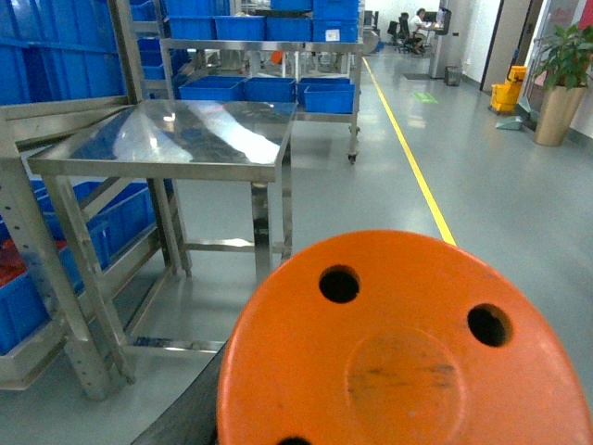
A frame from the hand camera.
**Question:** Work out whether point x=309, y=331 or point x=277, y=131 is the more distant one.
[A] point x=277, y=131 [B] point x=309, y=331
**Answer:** A

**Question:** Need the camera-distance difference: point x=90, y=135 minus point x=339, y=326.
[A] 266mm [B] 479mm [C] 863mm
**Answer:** C

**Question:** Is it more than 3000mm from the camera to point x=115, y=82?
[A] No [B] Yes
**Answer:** A

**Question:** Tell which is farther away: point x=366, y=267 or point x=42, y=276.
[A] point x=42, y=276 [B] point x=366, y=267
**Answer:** A

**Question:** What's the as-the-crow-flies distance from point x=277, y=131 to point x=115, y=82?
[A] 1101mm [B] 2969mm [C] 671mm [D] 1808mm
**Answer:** C

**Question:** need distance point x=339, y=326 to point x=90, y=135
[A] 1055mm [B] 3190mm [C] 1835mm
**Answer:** A

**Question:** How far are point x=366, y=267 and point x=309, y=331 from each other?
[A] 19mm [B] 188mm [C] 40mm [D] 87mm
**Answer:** A

